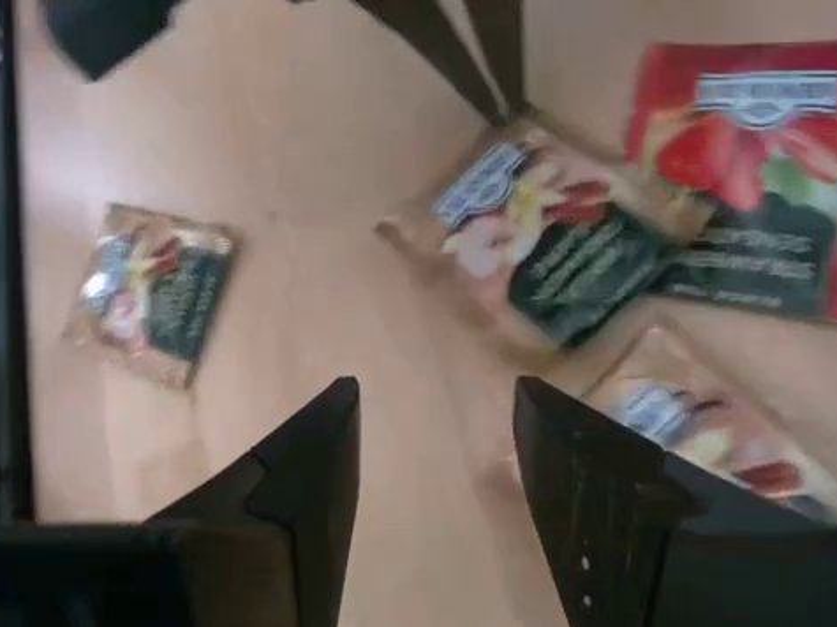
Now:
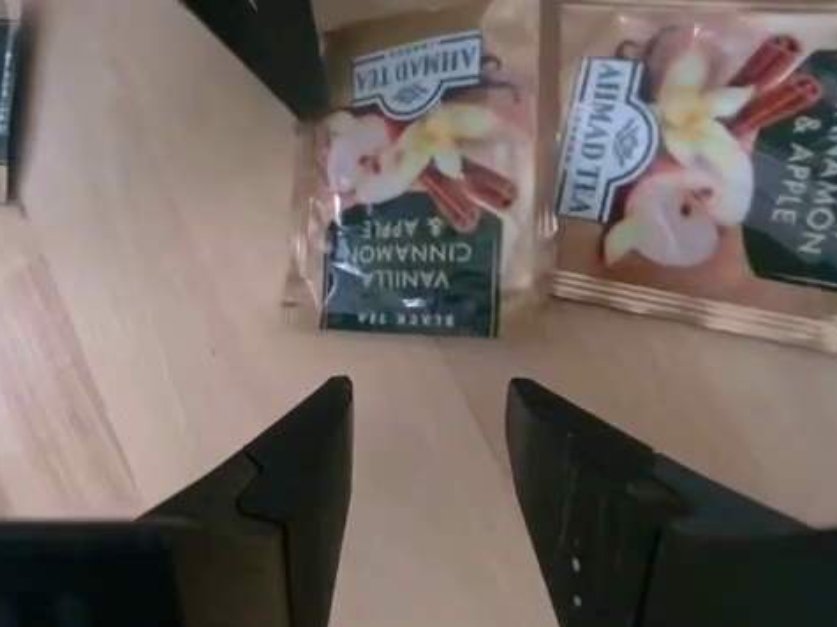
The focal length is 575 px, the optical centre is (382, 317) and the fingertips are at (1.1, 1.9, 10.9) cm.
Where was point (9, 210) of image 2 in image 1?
[183, 395]
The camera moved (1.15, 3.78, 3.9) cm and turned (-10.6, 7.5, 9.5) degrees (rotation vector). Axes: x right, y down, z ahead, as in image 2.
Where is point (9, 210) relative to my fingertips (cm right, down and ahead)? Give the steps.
Same point in image 1: (183, 395)
Lens distortion: small
Corrected for the turn = (183, 395) rotated by (10.6, -7.5, -9.5) degrees = (105, 329)
Disparity in y = 329 - 210 = 119 px
Pixels from centre = 329 - 317 = 12 px
Depth = (focal length * move down - pixels from centre * move ahead) / disparity = (575 * 3.78 - 12 * 3.9) / 119 = (2173.5 - 46.8) / 119 = 2126.7 / 119 = 17.9 cm
Right of the camera: about -11.8 cm
Down from the camera: about -3.3 cm
From the fingertips = (right, down, depth) - fingertips = (-11.8, -3.3, 17.9) - (1.1, 1.9, 10.9) = (-12.9, -5.2, 7.0) cm
Between the fingers? no
